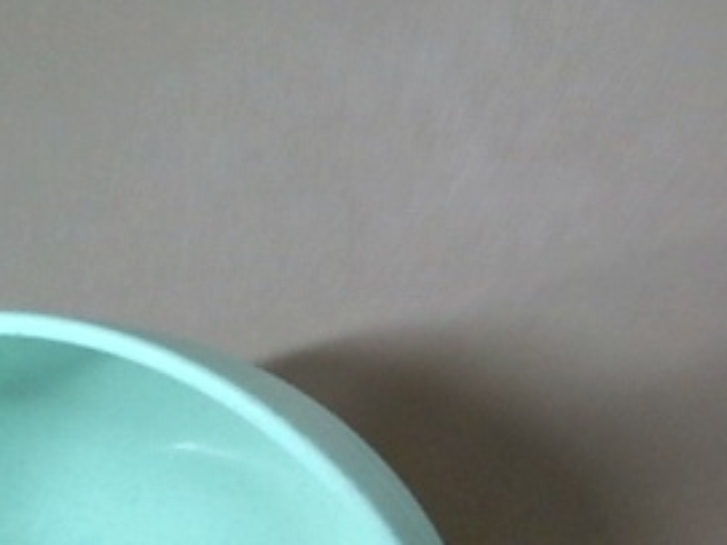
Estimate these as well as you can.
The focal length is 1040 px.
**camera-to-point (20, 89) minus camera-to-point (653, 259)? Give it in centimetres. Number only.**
5.3

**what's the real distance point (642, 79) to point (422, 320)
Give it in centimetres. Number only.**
6.4

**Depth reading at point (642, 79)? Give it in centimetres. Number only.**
19.3

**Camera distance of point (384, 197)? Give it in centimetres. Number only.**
21.3

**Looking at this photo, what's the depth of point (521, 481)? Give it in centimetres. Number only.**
20.3

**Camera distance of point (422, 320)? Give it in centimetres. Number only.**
21.1

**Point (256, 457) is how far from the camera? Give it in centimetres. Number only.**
19.2

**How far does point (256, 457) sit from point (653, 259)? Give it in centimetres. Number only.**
8.2

